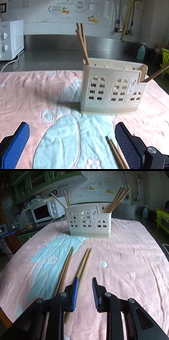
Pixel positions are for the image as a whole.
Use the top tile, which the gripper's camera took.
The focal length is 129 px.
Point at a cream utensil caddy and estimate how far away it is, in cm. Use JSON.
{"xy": [112, 88], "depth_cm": 31.8}
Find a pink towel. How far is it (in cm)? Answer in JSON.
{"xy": [13, 100], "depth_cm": 38.5}
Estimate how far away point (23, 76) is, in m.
0.530
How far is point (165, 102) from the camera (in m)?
0.424
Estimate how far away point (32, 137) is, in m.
0.274
